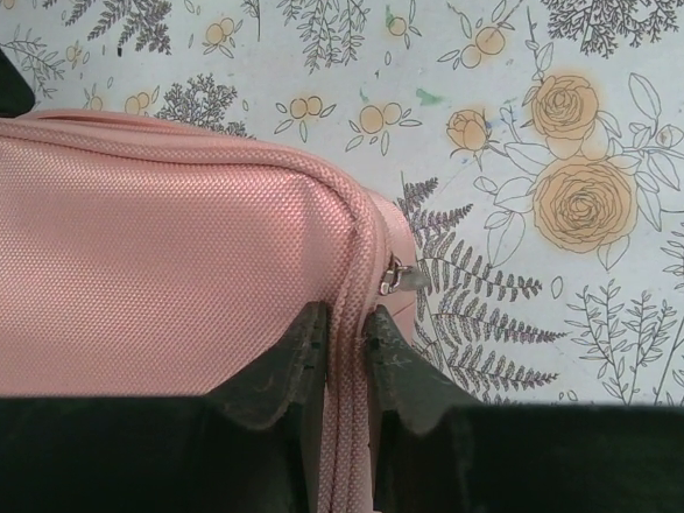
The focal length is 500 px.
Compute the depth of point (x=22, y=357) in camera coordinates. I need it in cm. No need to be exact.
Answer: About 19 cm.
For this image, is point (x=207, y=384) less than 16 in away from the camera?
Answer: yes
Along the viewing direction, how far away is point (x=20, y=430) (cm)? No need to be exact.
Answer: Point (x=20, y=430) sits about 3 cm away.
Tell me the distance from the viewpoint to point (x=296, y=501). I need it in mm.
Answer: Depth: 72 mm.
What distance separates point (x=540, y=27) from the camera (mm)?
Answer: It's 207 mm away.
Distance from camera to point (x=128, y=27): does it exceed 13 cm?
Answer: yes
